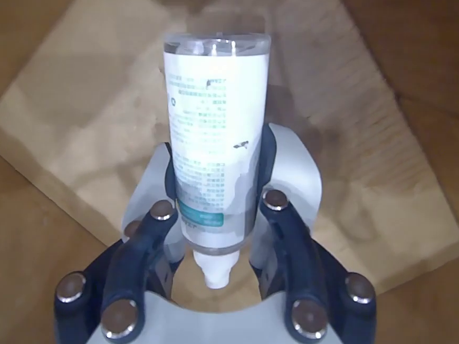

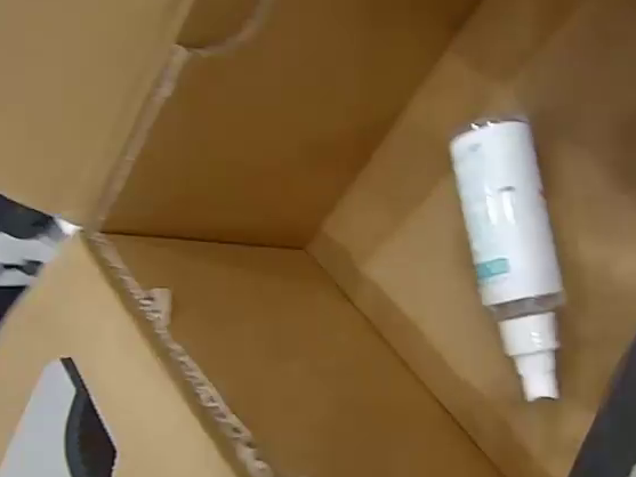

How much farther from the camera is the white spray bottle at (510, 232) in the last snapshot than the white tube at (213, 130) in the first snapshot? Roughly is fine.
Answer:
170 millimeters.
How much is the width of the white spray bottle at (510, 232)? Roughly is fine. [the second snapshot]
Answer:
39 millimeters.
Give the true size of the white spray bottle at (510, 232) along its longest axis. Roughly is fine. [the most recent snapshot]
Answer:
137 millimeters.
